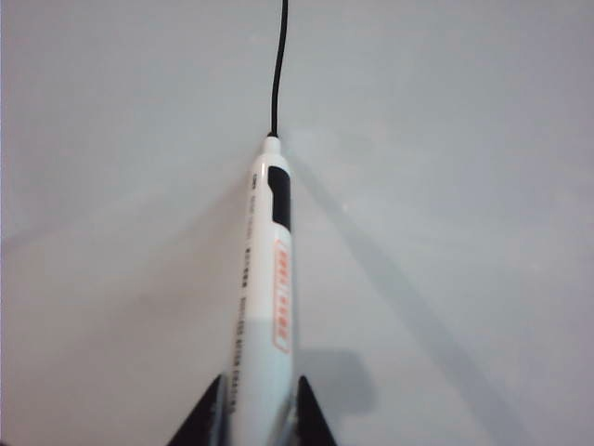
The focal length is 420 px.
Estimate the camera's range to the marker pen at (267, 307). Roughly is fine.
0.11 meters
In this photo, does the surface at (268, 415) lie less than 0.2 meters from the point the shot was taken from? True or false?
true
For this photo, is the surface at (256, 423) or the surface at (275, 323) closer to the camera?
the surface at (256, 423)
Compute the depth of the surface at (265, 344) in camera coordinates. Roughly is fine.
0.10 meters
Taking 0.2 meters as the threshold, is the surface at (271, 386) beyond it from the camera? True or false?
false
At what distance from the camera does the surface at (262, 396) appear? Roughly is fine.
0.09 meters
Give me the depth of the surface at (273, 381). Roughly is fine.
0.09 meters
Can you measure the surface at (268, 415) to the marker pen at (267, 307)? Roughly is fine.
0.03 meters
